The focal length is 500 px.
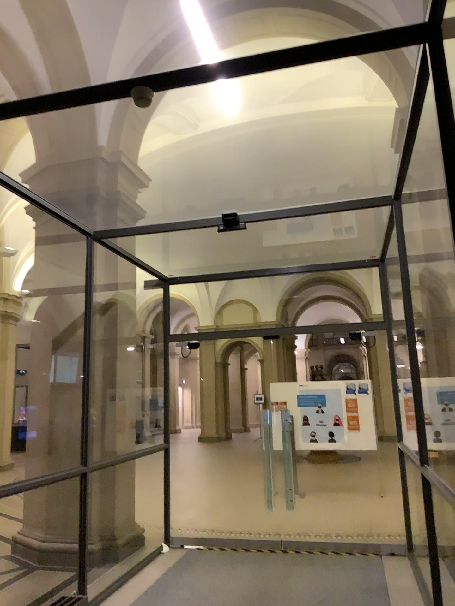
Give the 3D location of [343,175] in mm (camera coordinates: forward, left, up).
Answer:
(3711, -862, 894)

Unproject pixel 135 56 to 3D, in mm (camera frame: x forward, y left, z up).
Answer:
(2354, 427, 1120)

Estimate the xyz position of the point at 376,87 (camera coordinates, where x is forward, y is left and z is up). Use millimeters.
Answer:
(2727, -813, 1131)

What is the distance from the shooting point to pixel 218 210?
432cm

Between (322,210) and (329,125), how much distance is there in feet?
4.18

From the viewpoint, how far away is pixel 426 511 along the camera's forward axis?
11.7 ft

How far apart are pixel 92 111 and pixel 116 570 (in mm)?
4172

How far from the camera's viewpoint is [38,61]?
93.4 inches

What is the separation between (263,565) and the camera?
4.86 metres

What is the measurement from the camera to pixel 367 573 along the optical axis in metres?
4.59

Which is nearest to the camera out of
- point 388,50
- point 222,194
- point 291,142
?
point 388,50

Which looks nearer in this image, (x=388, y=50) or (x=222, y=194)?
(x=388, y=50)

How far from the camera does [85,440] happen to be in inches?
171

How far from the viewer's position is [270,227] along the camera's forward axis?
187 inches

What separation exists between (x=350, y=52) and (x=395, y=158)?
140 centimetres

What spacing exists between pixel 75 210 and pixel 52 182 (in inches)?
22.0

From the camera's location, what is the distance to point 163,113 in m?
3.00

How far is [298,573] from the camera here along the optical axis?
15.4ft

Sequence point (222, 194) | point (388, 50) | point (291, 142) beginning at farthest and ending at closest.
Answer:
point (222, 194) → point (291, 142) → point (388, 50)

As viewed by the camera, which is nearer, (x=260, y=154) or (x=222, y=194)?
(x=260, y=154)

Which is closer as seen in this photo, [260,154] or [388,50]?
[388,50]

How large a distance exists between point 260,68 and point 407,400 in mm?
2611

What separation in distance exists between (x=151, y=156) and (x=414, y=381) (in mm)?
2514
